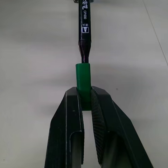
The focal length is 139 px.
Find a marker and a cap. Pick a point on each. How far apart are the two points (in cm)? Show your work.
Marker: pixel (85, 31), depth ≈ 11.2 cm
Cap: pixel (83, 82), depth ≈ 9.5 cm
Offset across the image ≈ 4.2 cm
Depth offset = 11.2 - 9.5 = 1.7 cm
Straight-line distance = √(offset across the image² + depth offset²) = √(4.2² + 1.7²) = 4.5 cm
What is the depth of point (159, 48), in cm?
26.8
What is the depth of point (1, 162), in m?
0.150
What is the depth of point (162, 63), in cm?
25.4
